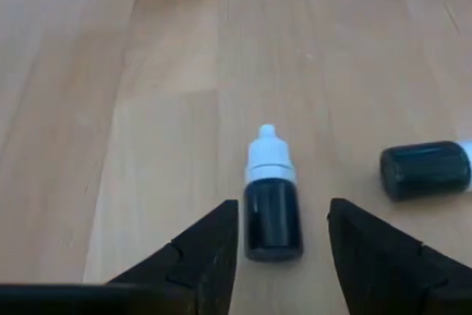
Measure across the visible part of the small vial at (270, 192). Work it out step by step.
Physical size: about 1.7 cm
Edges: (244, 193), (295, 192)
Apparent size = sqrt((295 - 244)^2 + (193 - 192)^2) = 51 px
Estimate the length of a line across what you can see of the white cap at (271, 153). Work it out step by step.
Physical size: about 1.4 cm
Edges: (249, 154), (289, 153)
Apparent size = sqrt((289 - 249)^2 + (154 - 153)^2) = 40 px
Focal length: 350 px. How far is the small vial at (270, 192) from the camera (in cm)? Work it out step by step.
Distance = focal length * physical size / apparent size = 350 * 1.7 / 51 = 11.7 cm
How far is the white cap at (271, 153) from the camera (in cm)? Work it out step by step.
Distance = focal length * physical size / apparent size = 350 * 1.4 / 40 = 12.2 cm
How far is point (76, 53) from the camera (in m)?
0.176
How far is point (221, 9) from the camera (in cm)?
18.3
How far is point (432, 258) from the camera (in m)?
0.066
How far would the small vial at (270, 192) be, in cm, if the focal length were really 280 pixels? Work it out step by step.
Distance = focal length * physical size / apparent size = 280 * 1.7 / 51 = 9.3 cm
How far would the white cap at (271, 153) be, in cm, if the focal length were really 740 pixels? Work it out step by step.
Distance = focal length * physical size / apparent size = 740 * 1.4 / 40 = 25.9 cm
